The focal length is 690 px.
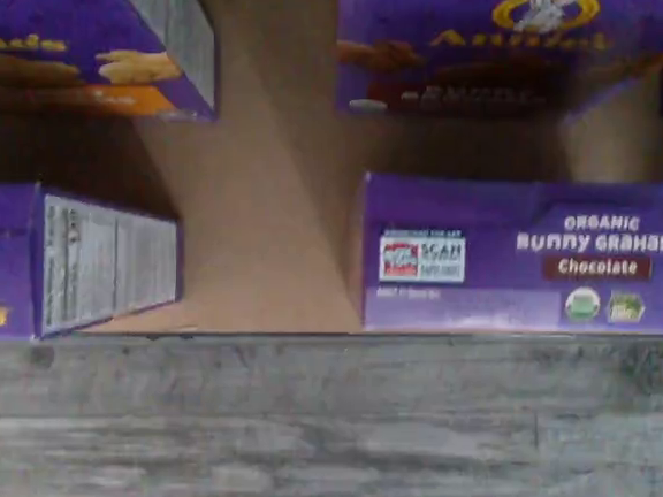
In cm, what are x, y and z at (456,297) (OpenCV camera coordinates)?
(3.7, 1.4, 20.2)

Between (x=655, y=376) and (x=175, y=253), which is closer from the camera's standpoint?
(x=175, y=253)

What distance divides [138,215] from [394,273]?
15.1 cm

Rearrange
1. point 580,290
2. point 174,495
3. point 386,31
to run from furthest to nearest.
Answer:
point 174,495
point 386,31
point 580,290

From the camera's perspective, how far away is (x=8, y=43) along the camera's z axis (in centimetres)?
26.5

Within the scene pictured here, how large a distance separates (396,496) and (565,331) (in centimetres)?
30.6

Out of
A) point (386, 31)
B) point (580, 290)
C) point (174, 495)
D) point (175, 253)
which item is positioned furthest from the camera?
point (174, 495)

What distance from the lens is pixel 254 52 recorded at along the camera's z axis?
16.00 inches

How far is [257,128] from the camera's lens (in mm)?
406

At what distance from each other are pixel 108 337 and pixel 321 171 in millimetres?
193

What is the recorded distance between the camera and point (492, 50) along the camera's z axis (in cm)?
27.7

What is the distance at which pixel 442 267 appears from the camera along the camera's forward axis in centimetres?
20.2

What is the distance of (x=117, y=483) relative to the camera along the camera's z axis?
0.472m

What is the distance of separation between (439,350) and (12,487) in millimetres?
304

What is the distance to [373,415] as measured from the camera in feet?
1.555

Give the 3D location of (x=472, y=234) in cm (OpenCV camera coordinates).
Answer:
(4.1, -0.4, 20.2)

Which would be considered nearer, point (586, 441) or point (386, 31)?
point (386, 31)

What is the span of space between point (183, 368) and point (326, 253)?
0.144 meters

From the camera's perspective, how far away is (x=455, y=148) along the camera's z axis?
0.407 metres

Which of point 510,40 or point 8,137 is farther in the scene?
point 8,137

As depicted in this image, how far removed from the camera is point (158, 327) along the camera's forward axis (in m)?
0.406

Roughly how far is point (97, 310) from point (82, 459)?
0.855 ft

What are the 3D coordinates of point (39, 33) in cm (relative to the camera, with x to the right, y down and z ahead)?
(-10.5, -7.7, 25.5)
